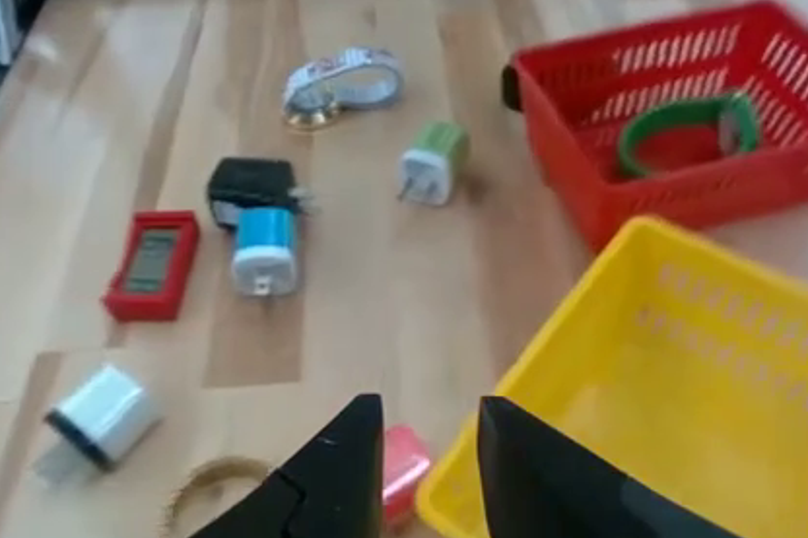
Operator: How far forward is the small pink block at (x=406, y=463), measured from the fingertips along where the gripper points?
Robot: around 10.2 centimeters
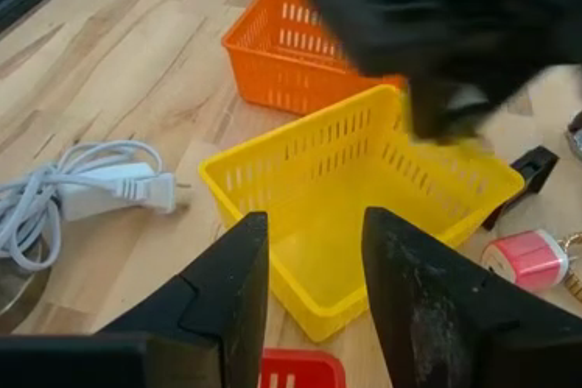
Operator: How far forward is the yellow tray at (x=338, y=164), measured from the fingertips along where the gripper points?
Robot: around 23.1 centimeters
